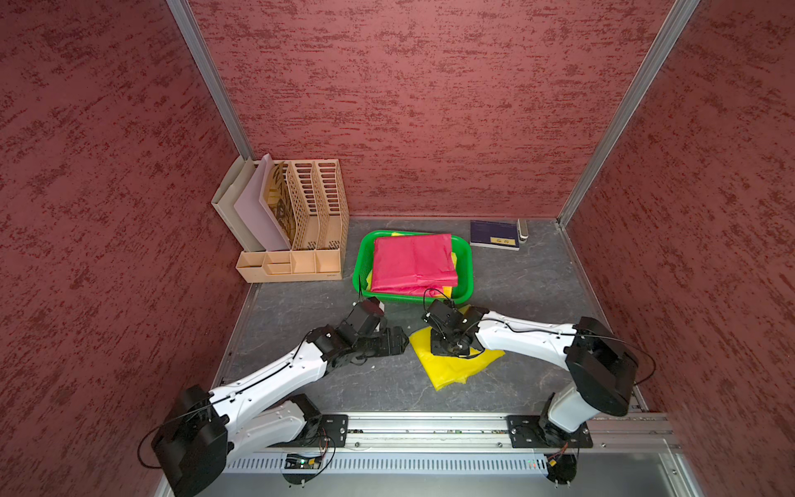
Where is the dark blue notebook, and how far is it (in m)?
(490, 235), 1.160 m
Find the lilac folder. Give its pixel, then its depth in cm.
(253, 208), 91.9 cm
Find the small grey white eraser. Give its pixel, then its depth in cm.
(521, 238), 114.3 cm
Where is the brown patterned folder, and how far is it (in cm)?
(279, 196), 101.4 cm
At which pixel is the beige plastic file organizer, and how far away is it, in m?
(316, 253), 1.005 m
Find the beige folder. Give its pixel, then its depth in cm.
(224, 201), 85.5 cm
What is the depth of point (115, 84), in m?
0.577
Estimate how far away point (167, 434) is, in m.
0.424
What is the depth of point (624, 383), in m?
0.455
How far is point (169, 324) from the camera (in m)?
0.709
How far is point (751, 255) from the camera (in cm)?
58.9
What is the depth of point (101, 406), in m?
0.555
